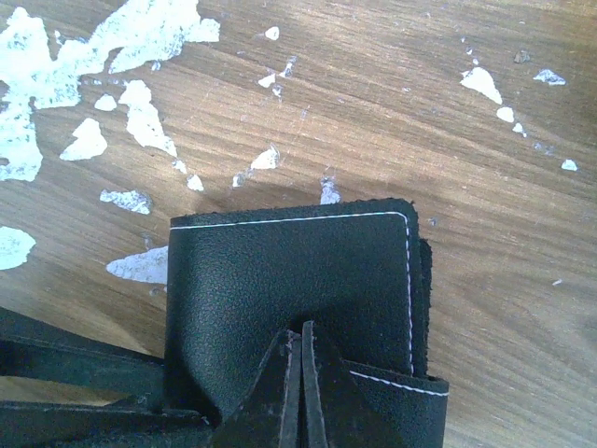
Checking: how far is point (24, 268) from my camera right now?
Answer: Approximately 13.0 centimetres
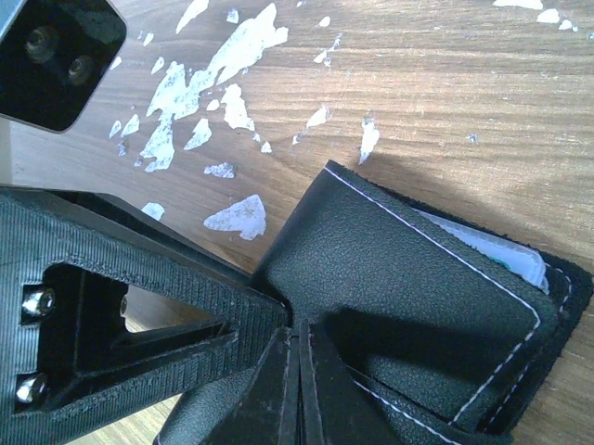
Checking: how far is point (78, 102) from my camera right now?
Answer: Approximately 12.1 centimetres
